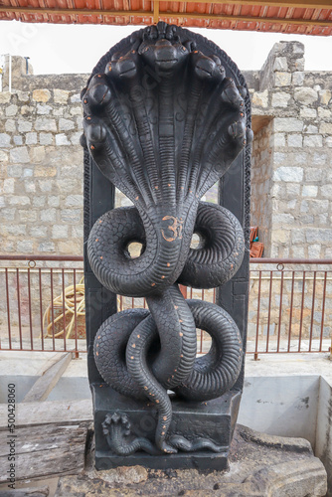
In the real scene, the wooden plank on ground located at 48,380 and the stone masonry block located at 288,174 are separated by 10.8 feet, point to point.
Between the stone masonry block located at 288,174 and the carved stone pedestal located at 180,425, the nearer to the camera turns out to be the carved stone pedestal.
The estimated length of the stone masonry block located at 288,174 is 1.0 feet.
